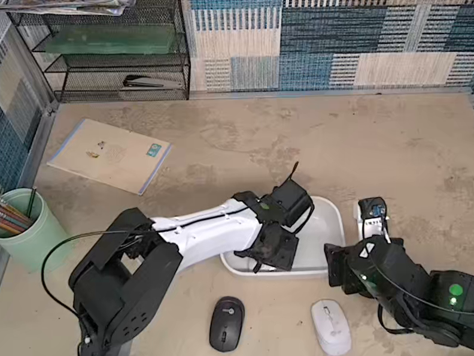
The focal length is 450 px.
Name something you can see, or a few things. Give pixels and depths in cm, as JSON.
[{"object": "white flat mouse", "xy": [331, 326], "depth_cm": 82.2}, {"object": "beige booklet", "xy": [111, 155], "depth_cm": 110.2}]
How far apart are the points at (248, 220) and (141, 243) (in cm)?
15.9
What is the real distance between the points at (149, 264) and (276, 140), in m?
0.671
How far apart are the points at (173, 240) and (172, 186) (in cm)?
51.1
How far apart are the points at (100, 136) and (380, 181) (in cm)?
69.2
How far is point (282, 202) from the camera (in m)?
0.747
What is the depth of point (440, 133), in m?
1.148
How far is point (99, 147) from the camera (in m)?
1.116
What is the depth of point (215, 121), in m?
1.174
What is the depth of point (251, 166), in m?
1.089
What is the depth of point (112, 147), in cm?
111.8
